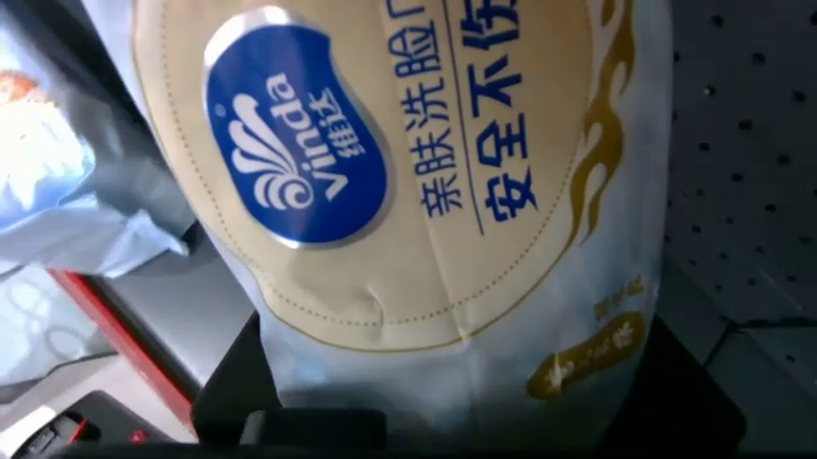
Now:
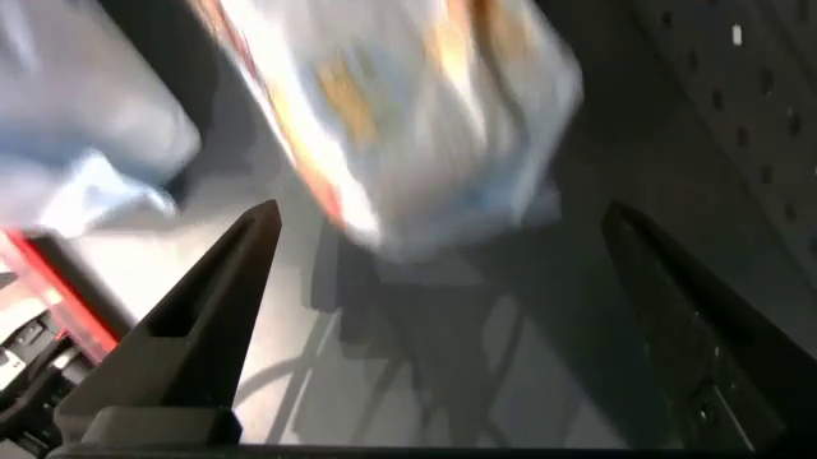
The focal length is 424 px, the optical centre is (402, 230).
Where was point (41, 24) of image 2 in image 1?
[123, 138]
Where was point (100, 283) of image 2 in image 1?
[133, 311]
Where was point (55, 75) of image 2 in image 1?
[128, 162]
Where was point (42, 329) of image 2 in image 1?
[51, 433]
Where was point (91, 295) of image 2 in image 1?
[127, 320]
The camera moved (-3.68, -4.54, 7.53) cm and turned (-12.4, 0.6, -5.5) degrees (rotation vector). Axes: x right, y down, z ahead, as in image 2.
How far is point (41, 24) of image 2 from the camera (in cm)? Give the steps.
Match in image 1: (123, 138)
Lens distortion: small
Corrected for the turn = (123, 138) rotated by (12.4, -0.6, 5.5) degrees = (109, 4)
Shift in x = 109 - 41 = 68 px
Pixels from centre = 109 - 402 = -293 px
Depth = (focal length * move right - pixels from centre * move ahead) / shift = (424 * (-3.68) - (-293) * 7.53) / 68 = (-1560.32 - (-2206.29)) / 68 = 645.97 / 68 = 9.5 cm
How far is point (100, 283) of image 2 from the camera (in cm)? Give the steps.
Match in image 1: (133, 311)
Lens distortion: small
Corrected for the turn = (133, 311) rotated by (12.4, -0.6, 5.5) degrees = (128, 193)
Shift in y = 193 - 283 = -90 px
Pixels from centre = 193 - 230 = -37 px
Depth = (focal length * move down - pixels from centre * move ahead) / shift = (424 * (-4.54) - (-37) * 7.53) / (-90) = (-1924.96 - (-278.61)) / (-90) = -1646.35 / (-90) = 18.3 cm
